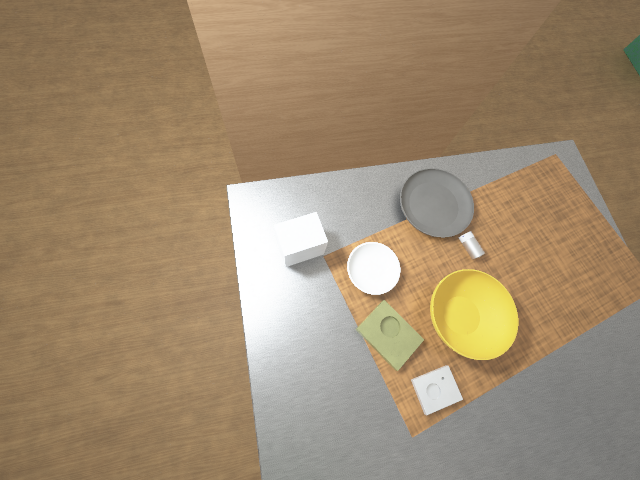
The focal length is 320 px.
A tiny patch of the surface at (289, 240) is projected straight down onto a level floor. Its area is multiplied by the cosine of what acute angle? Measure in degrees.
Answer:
0 deg.
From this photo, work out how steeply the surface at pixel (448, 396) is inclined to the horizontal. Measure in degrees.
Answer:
0 deg.
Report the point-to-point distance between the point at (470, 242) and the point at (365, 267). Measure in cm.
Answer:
21 cm.
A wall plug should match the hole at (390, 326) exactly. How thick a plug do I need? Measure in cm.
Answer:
4 cm.
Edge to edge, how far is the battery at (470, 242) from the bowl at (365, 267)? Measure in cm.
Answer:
14 cm.
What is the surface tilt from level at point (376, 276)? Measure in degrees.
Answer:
1 deg.
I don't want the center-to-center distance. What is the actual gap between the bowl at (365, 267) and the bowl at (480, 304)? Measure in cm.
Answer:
6 cm.
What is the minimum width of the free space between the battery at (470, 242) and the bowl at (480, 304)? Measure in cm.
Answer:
4 cm.
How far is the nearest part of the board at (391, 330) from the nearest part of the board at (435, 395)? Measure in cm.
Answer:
3 cm.
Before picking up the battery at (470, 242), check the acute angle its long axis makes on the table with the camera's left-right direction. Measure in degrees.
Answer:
64 deg.
